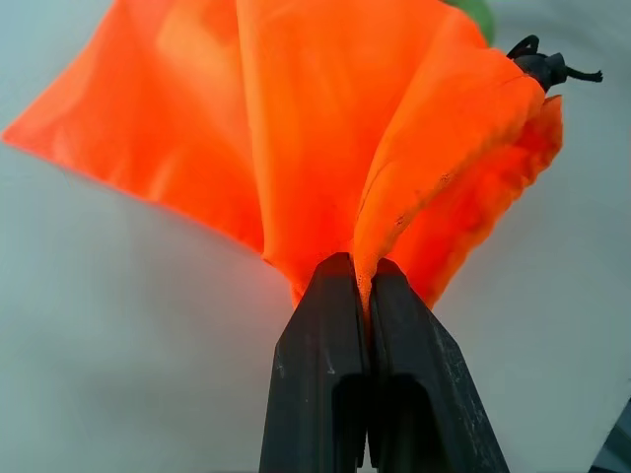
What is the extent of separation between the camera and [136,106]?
136 millimetres

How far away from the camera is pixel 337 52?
0.125m

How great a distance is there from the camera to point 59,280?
11.4 centimetres

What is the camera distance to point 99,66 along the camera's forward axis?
0.469 feet

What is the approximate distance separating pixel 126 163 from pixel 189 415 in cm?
8.2

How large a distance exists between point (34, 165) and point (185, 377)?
0.087m

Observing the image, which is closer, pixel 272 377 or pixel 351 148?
pixel 272 377

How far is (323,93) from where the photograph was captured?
0.392ft

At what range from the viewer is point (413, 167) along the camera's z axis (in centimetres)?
8.9

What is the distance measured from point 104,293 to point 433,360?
9.6 cm

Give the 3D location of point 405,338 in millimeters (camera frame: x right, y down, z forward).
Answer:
(15, 17, 64)

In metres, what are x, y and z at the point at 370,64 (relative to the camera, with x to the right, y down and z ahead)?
(0.018, -0.056, 0.125)

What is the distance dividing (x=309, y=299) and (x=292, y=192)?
4.5cm

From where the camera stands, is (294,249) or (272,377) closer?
(272,377)

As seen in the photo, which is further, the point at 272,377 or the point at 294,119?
the point at 294,119

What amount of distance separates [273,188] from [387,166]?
0.035m

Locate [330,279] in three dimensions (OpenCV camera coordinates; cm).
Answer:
(0.3, 0.8, 7.3)

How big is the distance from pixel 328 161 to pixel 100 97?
88mm

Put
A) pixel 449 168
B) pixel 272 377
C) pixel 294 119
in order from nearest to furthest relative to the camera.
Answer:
pixel 272 377, pixel 449 168, pixel 294 119

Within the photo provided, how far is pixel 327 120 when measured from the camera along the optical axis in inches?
4.60

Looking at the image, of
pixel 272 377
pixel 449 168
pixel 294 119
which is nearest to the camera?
pixel 272 377

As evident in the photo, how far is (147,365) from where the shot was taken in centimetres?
10.6

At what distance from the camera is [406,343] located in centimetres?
6.3
